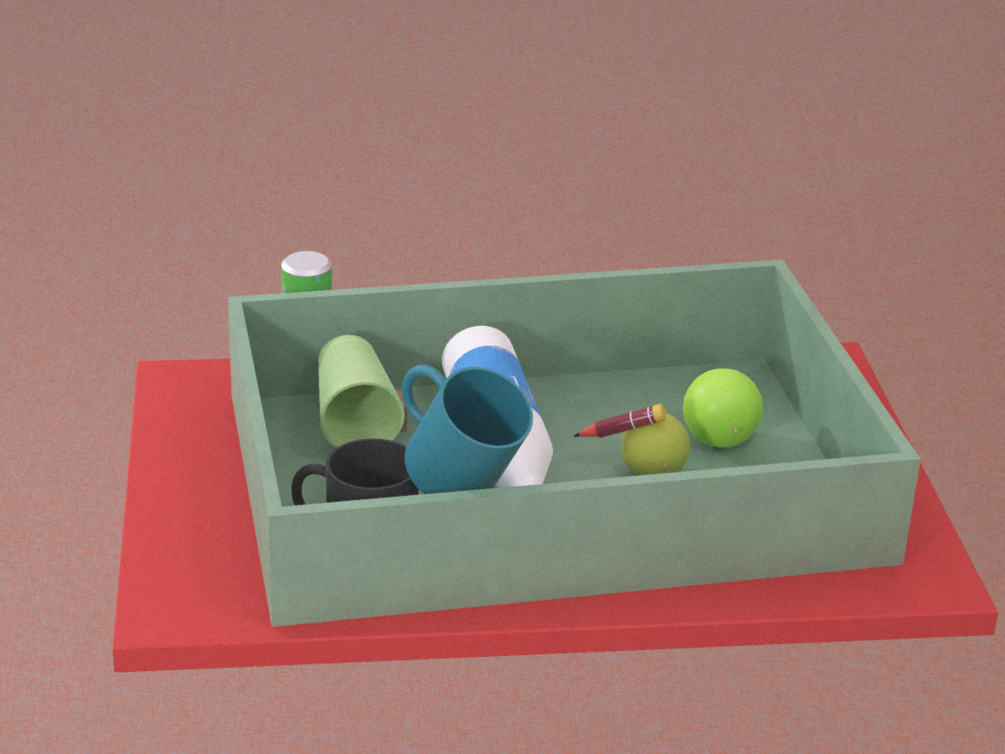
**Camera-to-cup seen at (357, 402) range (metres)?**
About 2.09 m

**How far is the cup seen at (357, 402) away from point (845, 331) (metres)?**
About 1.83 m

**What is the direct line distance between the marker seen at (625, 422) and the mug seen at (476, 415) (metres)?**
About 0.19 m

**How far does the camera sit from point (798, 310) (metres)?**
About 2.13 m

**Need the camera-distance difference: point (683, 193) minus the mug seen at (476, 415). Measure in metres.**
About 2.34 m

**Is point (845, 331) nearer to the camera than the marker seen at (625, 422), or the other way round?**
The marker seen at (625, 422)

